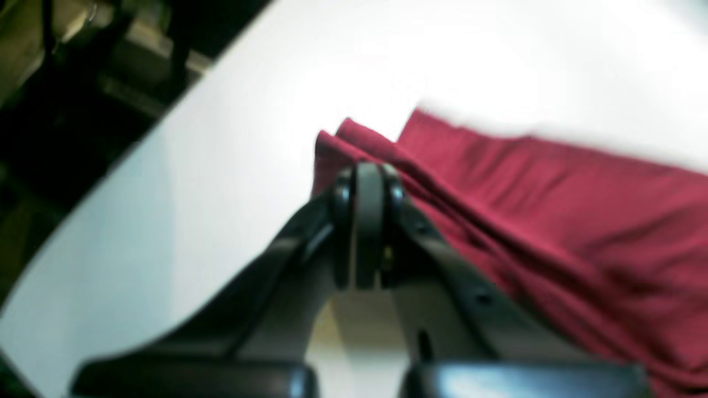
The surface at x=432, y=75 appears at a camera distance of 311 millimetres.
Between the folded hem at x=509, y=237 and the surface at x=240, y=132, the distance is 246 millimetres.
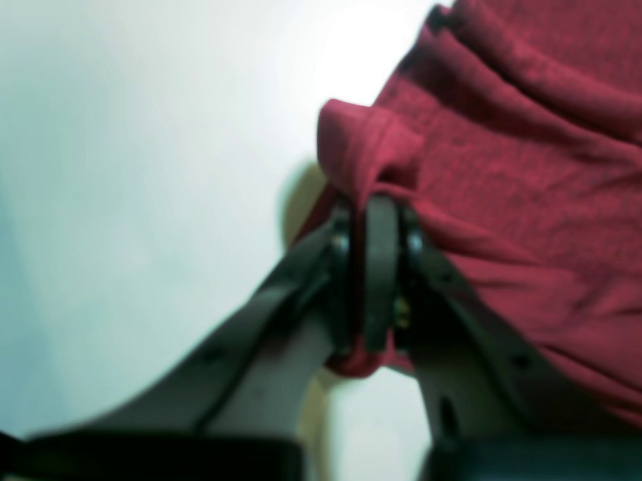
The plain dark maroon knit t-shirt at x=599, y=201 appears at a camera distance of 166 millimetres.
Between the surface at x=379, y=63 and the plain dark maroon knit t-shirt at x=599, y=201, the distance is 128 millimetres.
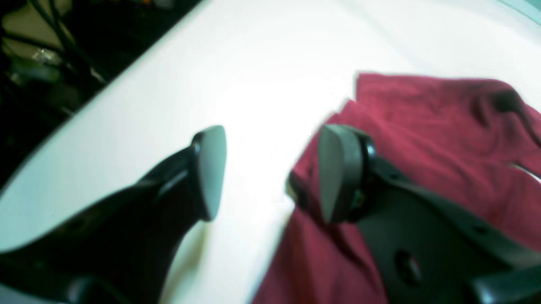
The shirt at x=444, y=139 appears at a camera distance of 203 millimetres.
Between the surface at x=350, y=194 and the shirt at x=444, y=139, the distance is 173 millimetres.
